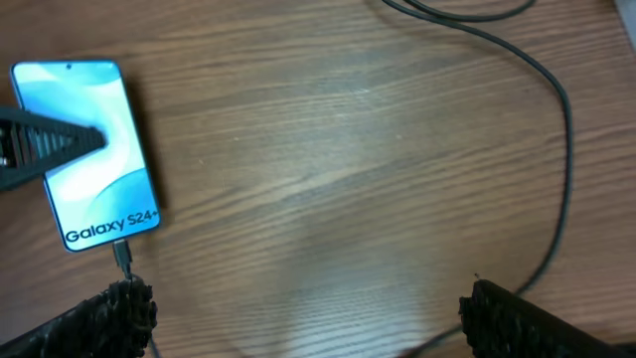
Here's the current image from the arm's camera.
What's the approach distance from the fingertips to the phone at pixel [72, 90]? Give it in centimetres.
20.6 cm.
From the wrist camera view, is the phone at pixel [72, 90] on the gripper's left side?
Yes.
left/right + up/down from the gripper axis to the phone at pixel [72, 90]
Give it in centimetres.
20.9 cm left / 2.5 cm up.
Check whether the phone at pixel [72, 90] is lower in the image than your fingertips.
No.
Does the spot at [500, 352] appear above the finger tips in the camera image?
No.
